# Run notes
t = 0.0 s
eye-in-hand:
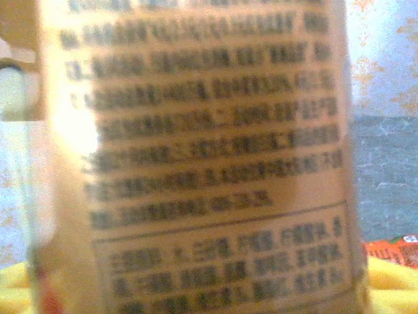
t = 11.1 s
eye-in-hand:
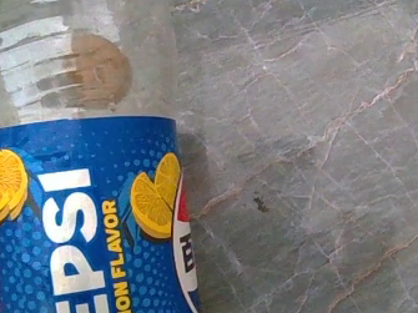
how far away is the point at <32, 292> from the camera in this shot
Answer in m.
0.120
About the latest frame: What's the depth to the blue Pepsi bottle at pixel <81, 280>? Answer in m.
0.118
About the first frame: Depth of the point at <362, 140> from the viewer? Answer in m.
0.454
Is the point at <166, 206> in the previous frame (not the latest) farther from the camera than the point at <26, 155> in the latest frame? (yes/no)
No
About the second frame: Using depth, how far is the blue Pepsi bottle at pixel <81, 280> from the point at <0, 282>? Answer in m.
0.022
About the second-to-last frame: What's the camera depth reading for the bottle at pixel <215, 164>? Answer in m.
0.049
